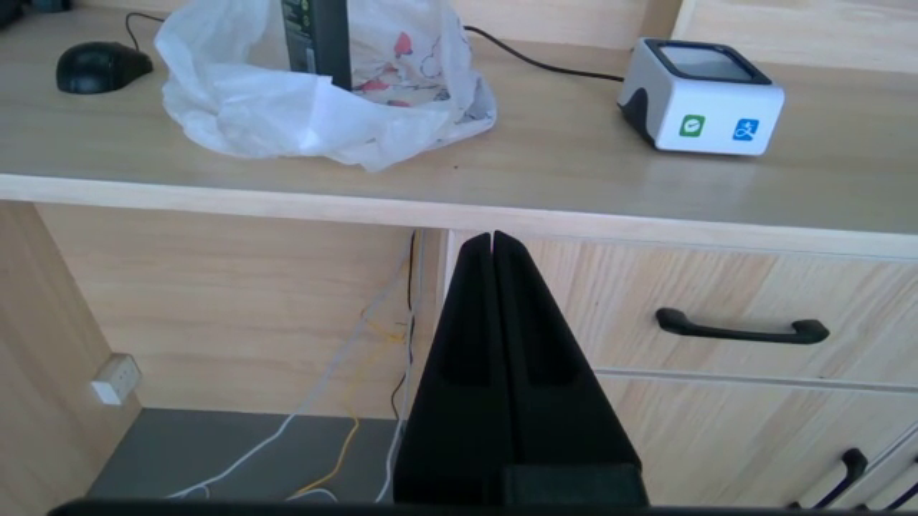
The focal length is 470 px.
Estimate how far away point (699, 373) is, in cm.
37.7
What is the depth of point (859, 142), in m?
0.389
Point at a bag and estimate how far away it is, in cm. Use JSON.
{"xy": [323, 86], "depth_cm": 24.6}
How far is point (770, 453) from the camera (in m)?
0.443
